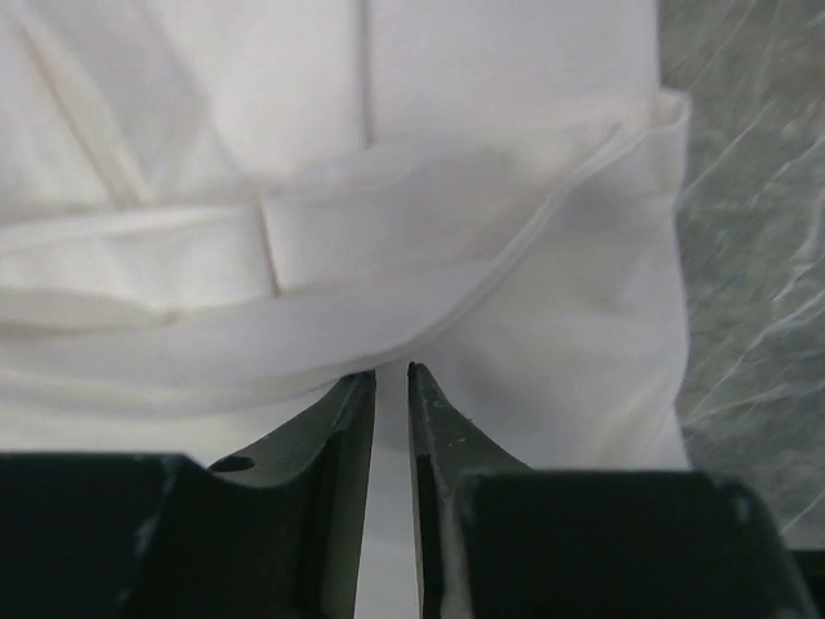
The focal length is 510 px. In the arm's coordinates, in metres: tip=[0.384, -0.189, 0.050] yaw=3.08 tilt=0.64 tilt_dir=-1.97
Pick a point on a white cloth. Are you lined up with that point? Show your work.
White cloth: pixel (213, 254)
Where the gripper would land if it went straight down: (380, 351)
Error right in the image ≈ -0.049 m
Error up in the image ≈ 0.034 m
Image right, in the arm's axes = (cos(yaw), sin(yaw)) = (cos(3.08), sin(3.08)) = (-0.998, 0.062)
Image up, in the arm's axes = (-sin(yaw), cos(yaw)) = (-0.062, -0.998)
Move = error right × image right + error up × image up = -0.049 × (-0.998, 0.062) + 0.034 × (-0.062, -0.998) = (0.047, -0.037) m
New position = tip + move = (0.384, -0.189) + (0.047, -0.037) = (0.431, -0.226) m
Distance to move = √(0.047² + (-0.037)²) = 0.060 m
Lined up (within 0.02 m)? 0.060 ≥ 0.02, so no
